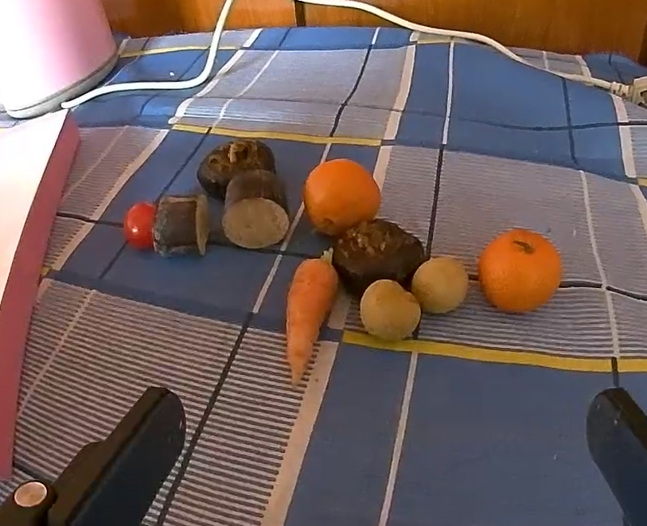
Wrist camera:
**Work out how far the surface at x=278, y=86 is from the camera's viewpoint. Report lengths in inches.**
15.6

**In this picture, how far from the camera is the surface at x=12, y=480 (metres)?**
0.171

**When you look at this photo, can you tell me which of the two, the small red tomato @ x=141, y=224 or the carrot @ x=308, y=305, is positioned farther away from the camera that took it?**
small red tomato

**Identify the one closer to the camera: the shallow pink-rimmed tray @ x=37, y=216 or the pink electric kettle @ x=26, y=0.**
shallow pink-rimmed tray

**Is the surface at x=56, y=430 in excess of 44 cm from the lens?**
No.

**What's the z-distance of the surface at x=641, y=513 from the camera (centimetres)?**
6.9

